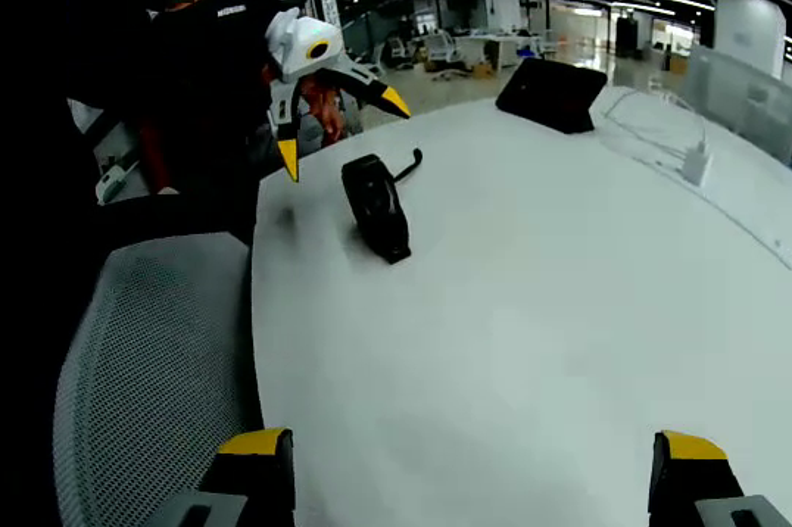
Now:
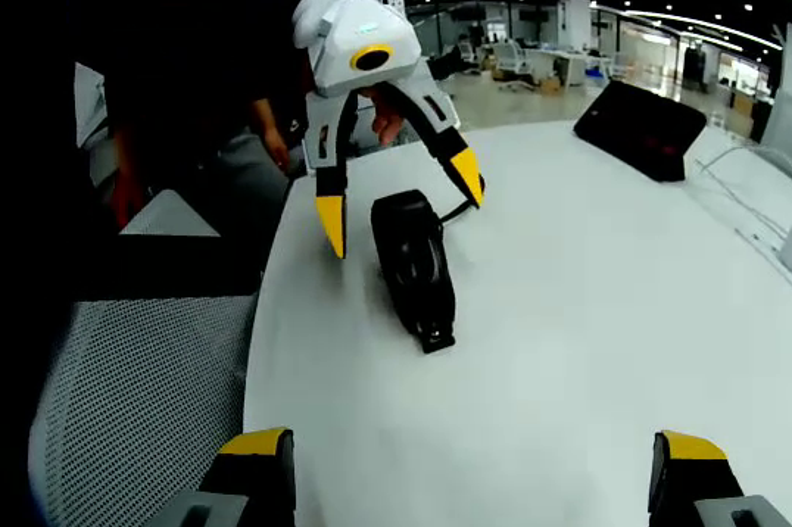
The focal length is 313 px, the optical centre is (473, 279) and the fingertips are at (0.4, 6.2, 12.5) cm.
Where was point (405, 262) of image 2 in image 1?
[370, 198]
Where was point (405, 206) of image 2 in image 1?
[364, 164]
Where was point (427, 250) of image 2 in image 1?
[385, 189]
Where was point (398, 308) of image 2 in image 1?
[367, 236]
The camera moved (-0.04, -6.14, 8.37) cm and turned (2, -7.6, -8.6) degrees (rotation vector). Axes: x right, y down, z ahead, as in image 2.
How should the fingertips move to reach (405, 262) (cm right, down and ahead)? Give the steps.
Match in image 1: (370, 198)
Lens distortion: too large to triangulate
Depth ≈ 20.7 cm
Right of the camera = (x − centre x) × depth / focal length = (405 − 473) × 20.7 / 313 = -4.5 cm
Down from the camera = (y − centre y) × depth / focal length = (262 − 279) × 20.7 / 313 = -1.1 cm
Offset = (right, down, depth) − fingertips = (-4.5, -1.1, 20.7) − (0.4, 6.2, 12.5) = (-4.9, -7.3, 8.2) cm
Would the fingertips close on that exact spot? no
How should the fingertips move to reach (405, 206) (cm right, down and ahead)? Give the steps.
Match in image 1: (364, 164)
Lens distortion: too large to triangulate
Depth ≈ 20.6 cm
Right of the camera ≈ -4.7 cm
Down from the camera ≈ -4.9 cm
Offset = (right, down, depth) − fingertips = (-4.7, -4.9, 20.6) − (0.4, 6.2, 12.5) = (-5.1, -11.1, 8.1) cm
Would the fingertips close on that exact spot? no
